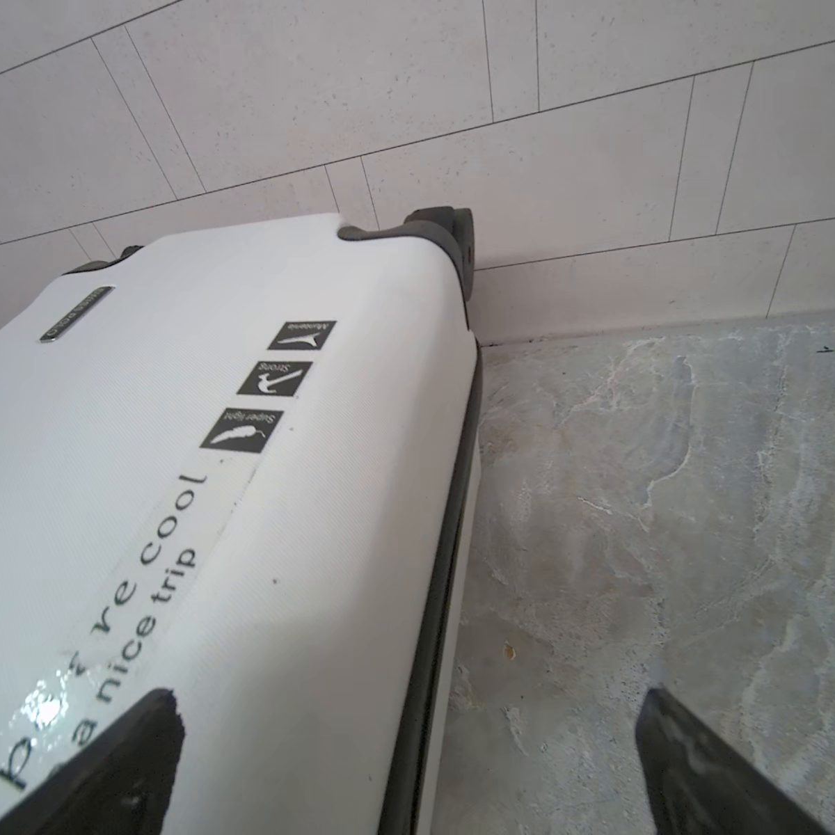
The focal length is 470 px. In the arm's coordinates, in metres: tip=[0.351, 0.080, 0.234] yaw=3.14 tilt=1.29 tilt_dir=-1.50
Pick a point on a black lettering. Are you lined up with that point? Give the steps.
Black lettering: at (10, 775)
Going straight down, the gripper lands at: (404, 739)
Error right in the picture ≈ -0.104 m
Error up in the picture ≈ 0.002 m
Picture right, in the arm's axes = (cos(yaw), sin(yaw)) = (cos(3.14), sin(3.14)) = (-1.000, 0.002)
Picture up, in the arm's axes = (-sin(yaw), cos(yaw)) = (-0.002, -1.000)
Move = error right × picture right + error up × picture up = -0.104 × (-1.000, 0.002) + 0.002 × (-0.002, -1.000) = (0.104, -0.002) m
New position = tip + move = (0.351, 0.080) + (0.104, -0.002) = (0.455, 0.078) m
Distance to move = √(0.104² + (-0.002)²) = 0.104 m
Lined up (within 0.02 m)? 0.104 ≥ 0.02, so no
